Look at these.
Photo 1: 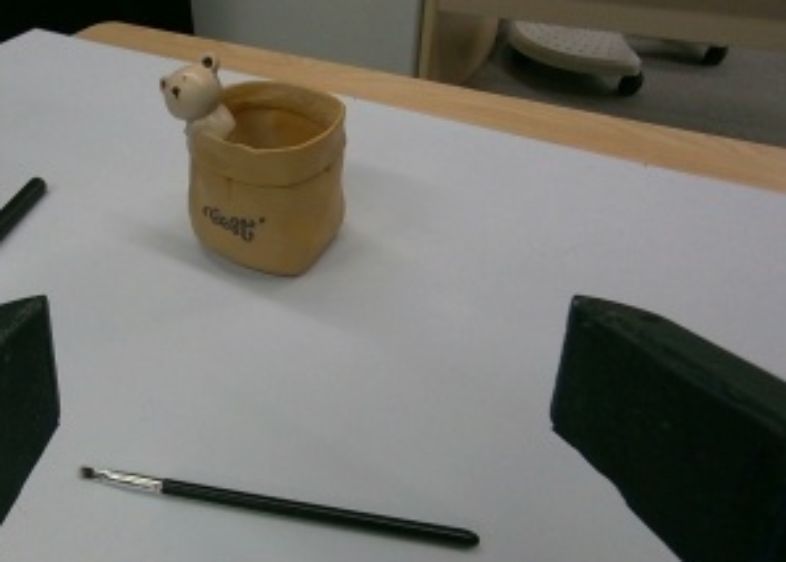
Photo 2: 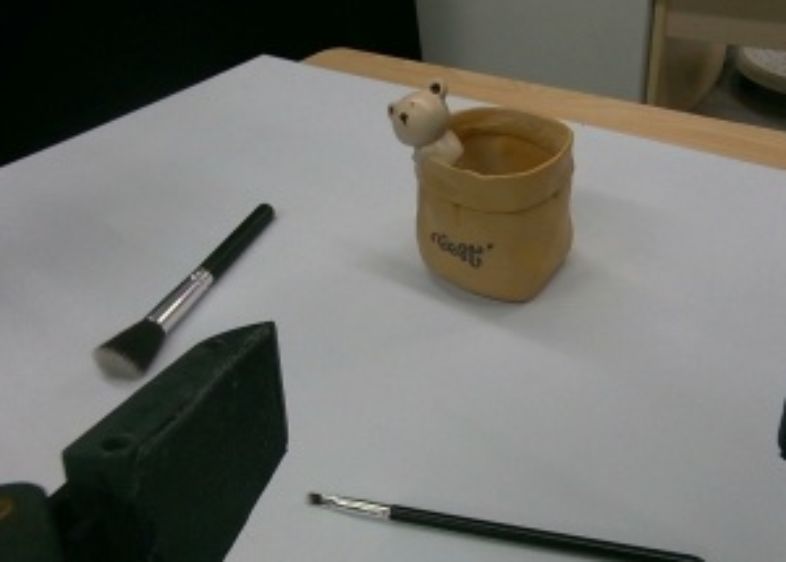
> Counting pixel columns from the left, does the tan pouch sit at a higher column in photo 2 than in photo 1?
Yes.
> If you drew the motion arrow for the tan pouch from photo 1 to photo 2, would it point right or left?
Right.
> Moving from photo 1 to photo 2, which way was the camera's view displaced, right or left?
Left.
